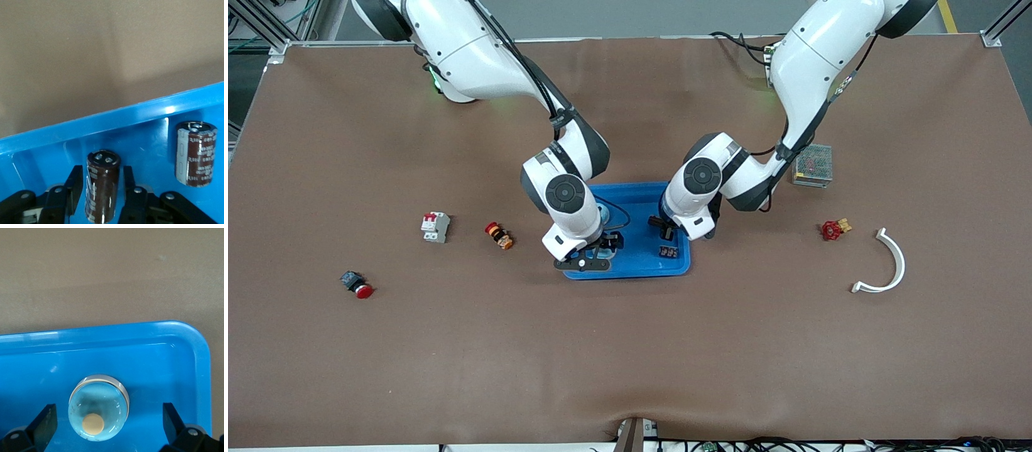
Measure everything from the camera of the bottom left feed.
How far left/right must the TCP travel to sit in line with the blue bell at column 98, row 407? left 0.4in
